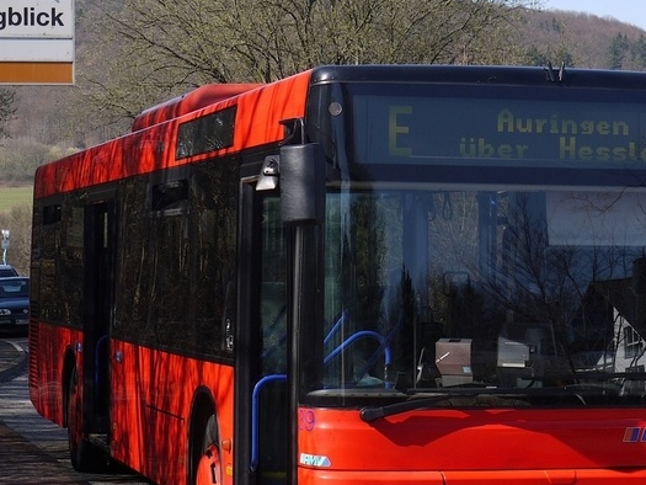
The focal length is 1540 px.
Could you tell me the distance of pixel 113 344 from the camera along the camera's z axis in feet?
44.4

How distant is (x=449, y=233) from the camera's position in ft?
26.5

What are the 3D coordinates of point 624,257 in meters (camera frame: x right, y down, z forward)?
(1.60, 0.08, 8.24)

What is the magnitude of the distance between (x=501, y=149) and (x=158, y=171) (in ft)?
14.1

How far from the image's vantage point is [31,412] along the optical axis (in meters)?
22.0

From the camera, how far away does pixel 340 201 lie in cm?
801

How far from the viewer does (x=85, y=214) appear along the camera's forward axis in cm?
1487

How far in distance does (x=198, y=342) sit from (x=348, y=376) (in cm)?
254

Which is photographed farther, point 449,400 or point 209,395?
point 209,395

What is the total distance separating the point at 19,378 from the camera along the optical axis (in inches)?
1128

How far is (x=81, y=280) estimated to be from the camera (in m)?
14.6

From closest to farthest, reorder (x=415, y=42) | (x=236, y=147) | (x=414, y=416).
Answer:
(x=414, y=416) < (x=236, y=147) < (x=415, y=42)

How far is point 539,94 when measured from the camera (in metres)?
8.38

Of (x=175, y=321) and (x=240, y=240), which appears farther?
(x=175, y=321)

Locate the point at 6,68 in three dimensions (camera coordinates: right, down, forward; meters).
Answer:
(-1.50, -0.82, 7.31)

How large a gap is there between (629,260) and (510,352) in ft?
2.70

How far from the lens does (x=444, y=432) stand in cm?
796

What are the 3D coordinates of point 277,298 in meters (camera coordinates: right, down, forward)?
(-0.26, 0.32, 8.80)

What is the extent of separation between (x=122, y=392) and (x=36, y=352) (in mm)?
4870

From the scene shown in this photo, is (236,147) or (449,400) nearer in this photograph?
(449,400)

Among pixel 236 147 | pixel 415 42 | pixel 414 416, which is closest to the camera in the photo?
pixel 414 416

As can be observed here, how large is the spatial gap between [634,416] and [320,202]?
2.04 metres

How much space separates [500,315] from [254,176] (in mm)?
1908
